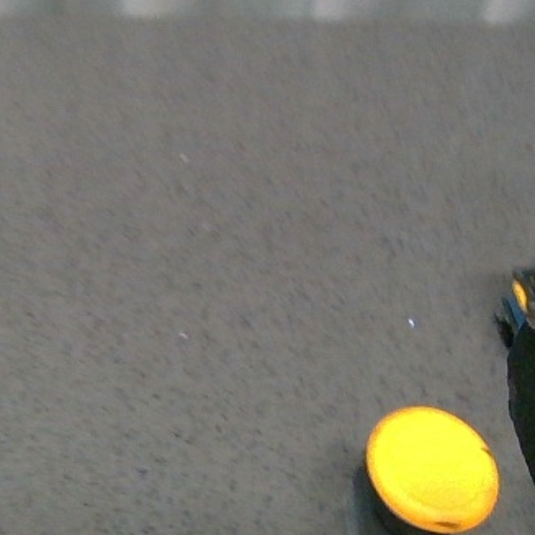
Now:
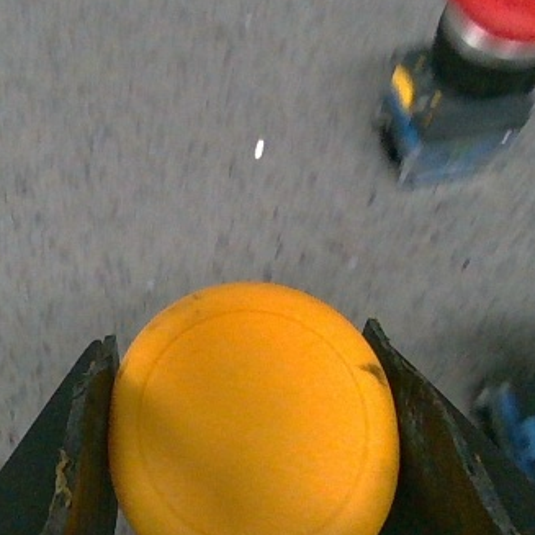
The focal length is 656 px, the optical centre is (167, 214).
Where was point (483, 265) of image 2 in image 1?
out of view
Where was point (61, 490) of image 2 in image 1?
on the gripper
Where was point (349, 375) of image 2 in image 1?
moved
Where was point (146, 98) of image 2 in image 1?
[331, 278]
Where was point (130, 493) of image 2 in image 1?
moved
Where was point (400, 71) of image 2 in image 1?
[517, 282]
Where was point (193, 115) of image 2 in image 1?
[365, 294]
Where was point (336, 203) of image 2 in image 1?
[466, 369]
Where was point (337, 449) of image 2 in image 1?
moved
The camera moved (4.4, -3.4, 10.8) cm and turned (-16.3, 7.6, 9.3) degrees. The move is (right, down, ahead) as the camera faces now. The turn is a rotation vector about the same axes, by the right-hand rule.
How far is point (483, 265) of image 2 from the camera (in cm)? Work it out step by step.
Same point in image 1: out of view, so can't triangulate
Depth by eye ≈ 20.2 cm
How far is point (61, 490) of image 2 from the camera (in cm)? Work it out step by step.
Same point in image 1: it moves with the camera, so can't triangulate
Depth by eye ≈ 6.8 cm
